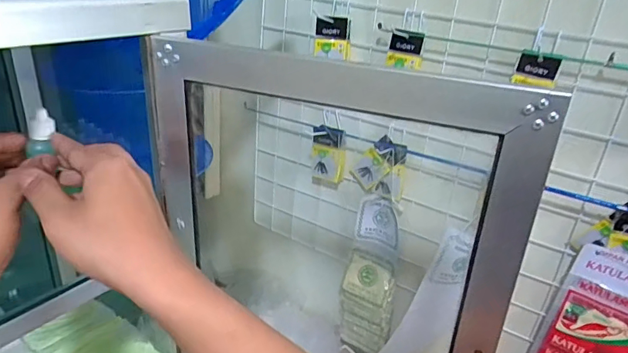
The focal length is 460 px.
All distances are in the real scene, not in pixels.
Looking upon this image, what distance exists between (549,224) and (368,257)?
0.989 ft

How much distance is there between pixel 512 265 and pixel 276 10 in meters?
0.617

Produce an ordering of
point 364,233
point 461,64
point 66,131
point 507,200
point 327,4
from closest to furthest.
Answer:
point 507,200 < point 66,131 < point 461,64 < point 327,4 < point 364,233

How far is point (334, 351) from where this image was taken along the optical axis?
0.911 m

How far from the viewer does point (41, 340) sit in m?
0.577

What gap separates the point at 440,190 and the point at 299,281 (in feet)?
1.193

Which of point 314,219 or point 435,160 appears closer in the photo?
point 435,160

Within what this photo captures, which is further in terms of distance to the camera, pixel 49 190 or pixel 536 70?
pixel 536 70

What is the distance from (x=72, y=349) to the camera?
0.569 meters

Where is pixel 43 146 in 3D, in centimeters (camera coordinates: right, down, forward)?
(-21.7, -2.4, 36.7)

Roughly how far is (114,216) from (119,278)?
4.0 cm

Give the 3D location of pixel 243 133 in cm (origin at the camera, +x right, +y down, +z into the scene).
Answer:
(-13.8, -8.5, 90.1)

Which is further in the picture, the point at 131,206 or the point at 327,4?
the point at 327,4

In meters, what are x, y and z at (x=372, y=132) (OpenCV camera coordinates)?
(0.095, -0.072, 0.741)

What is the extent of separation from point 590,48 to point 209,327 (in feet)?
1.834

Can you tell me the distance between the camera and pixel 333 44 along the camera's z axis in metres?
0.713

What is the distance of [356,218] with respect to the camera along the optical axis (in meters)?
0.808

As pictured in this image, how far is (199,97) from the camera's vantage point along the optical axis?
874 mm

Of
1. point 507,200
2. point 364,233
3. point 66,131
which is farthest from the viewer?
point 364,233

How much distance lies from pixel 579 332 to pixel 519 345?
11.3 cm

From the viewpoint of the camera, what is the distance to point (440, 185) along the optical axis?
0.726m

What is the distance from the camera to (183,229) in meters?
0.415

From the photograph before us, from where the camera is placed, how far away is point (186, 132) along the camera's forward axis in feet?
1.227
